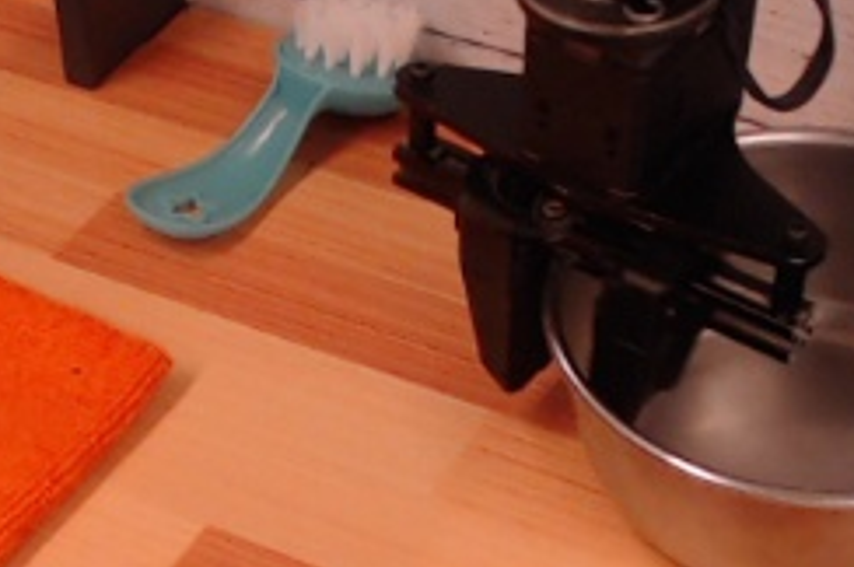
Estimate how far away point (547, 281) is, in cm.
47.8
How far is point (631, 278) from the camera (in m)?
0.436
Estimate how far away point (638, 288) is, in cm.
43.6
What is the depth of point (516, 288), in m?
0.465
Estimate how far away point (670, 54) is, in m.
0.411
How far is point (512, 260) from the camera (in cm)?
45.7
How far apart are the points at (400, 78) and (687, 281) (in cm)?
7.7
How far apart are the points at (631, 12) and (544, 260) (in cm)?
8.9
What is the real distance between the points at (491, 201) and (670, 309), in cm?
4.6
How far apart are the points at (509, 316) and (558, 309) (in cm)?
2.4
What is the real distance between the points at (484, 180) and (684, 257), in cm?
4.9
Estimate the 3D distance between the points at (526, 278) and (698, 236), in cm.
5.5
